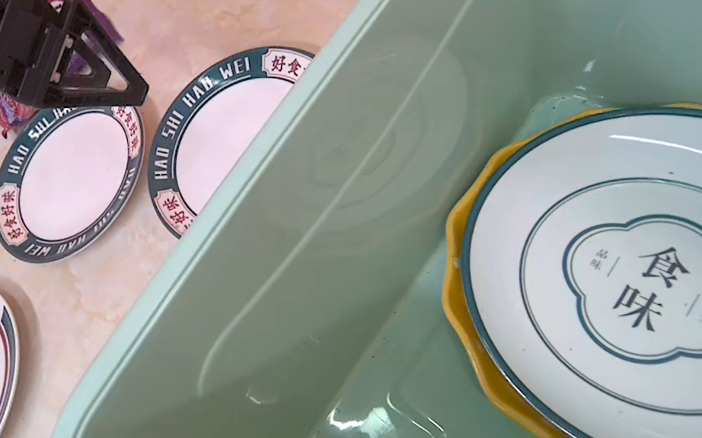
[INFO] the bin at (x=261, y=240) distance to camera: 20.3cm
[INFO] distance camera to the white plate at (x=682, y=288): 31.4cm
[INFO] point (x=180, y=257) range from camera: 17.8cm
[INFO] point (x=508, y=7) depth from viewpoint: 28.0cm
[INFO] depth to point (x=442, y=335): 34.1cm
